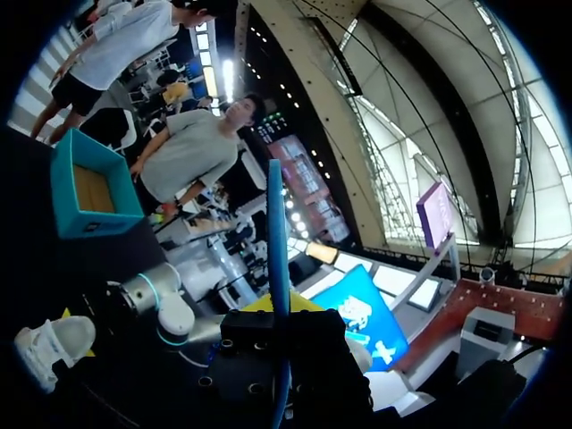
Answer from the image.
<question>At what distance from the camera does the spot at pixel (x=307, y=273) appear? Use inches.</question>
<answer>227.4 inches</answer>
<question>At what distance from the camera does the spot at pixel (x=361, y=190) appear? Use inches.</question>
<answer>235.3 inches</answer>
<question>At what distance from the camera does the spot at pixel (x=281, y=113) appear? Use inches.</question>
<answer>245.7 inches</answer>
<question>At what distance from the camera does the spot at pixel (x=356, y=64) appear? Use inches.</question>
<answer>171.3 inches</answer>
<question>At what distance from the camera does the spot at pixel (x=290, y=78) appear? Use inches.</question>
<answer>221.6 inches</answer>
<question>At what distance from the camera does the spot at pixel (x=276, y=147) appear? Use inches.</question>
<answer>256.2 inches</answer>
